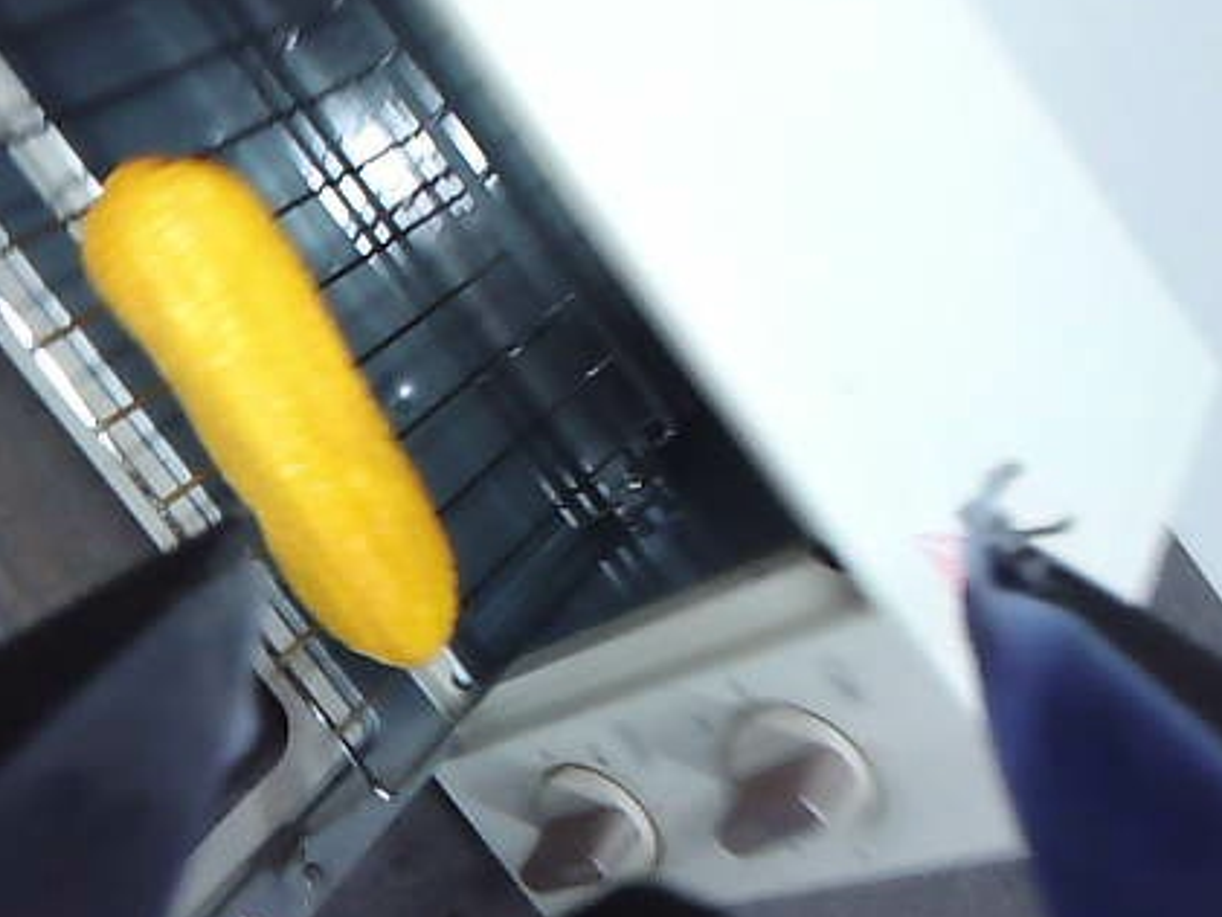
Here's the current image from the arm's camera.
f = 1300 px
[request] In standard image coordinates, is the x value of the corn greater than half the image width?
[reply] no
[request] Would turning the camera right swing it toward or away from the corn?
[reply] away from
